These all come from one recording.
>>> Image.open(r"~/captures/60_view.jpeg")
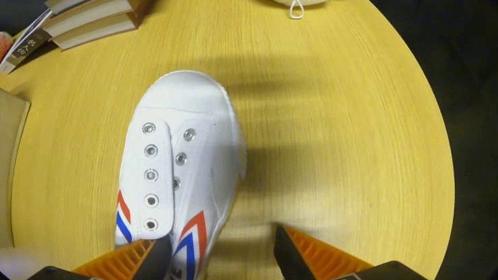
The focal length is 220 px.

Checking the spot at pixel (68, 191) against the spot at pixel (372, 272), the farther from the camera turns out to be the spot at pixel (68, 191).
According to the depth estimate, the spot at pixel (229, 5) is 256 millimetres from the camera.
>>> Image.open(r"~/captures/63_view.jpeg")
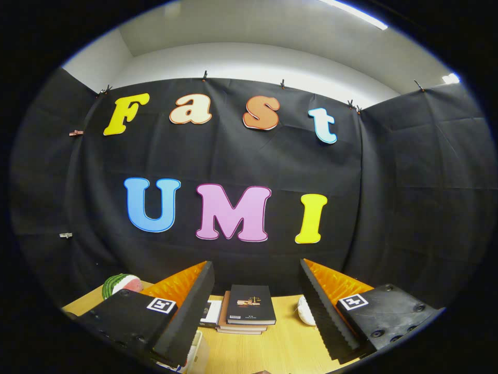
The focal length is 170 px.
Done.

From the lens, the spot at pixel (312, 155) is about 870 millimetres away.
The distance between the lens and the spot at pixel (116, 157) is 743 millimetres.
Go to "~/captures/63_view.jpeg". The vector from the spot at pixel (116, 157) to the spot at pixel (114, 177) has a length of 133 millimetres.
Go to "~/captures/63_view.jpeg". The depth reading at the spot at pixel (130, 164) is 754 millimetres.
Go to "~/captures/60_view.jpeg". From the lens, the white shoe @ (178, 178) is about 131 millimetres away.
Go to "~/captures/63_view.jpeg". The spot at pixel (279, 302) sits 622 millimetres from the camera.
